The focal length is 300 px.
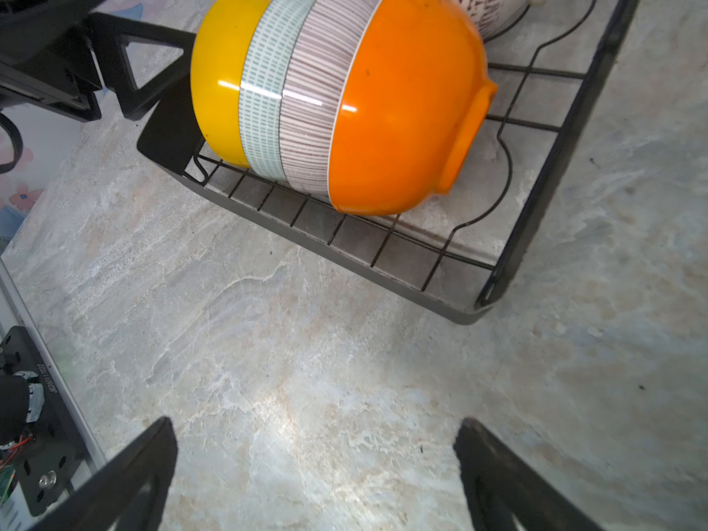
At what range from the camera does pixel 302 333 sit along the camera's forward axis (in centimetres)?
23.1

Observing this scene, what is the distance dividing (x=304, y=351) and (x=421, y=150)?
0.507ft

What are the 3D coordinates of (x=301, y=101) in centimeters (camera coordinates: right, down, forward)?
(-2.8, -8.0, 15.2)

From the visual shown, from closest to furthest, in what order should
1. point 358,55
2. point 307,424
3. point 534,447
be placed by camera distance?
1. point 358,55
2. point 534,447
3. point 307,424

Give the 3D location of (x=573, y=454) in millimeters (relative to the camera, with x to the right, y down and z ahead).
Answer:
(116, 95, 175)

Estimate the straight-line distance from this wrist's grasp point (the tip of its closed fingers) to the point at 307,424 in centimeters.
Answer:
13.3

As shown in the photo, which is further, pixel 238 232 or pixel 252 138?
pixel 238 232

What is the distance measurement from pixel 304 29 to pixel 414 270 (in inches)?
5.94

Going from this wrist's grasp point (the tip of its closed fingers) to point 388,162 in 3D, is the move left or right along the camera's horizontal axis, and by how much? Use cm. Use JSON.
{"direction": "right", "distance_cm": 2.7}

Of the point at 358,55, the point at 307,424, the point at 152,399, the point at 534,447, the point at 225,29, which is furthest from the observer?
the point at 152,399

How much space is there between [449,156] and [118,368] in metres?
0.34

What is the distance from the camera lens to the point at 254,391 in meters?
0.23

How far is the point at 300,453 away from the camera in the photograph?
0.21m

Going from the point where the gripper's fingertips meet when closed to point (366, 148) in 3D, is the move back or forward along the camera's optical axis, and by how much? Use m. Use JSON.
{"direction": "forward", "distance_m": 0.054}

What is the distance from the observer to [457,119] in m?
0.15

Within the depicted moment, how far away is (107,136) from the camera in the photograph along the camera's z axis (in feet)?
1.24

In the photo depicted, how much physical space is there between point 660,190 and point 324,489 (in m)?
0.27

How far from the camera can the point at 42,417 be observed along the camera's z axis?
26.6cm

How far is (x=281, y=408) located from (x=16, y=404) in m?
0.28

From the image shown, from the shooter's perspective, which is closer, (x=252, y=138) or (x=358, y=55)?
(x=358, y=55)

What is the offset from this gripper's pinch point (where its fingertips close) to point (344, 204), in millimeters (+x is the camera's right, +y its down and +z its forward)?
(4, -84, 83)

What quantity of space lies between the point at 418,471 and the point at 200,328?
0.20m

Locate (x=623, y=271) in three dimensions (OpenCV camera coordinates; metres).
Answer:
(0.153, 0.003, 0.192)

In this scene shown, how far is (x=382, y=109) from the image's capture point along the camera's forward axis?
14.1 cm

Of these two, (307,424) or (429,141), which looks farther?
(307,424)

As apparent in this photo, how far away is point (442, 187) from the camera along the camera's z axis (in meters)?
0.17

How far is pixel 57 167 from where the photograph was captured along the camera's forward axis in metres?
0.44
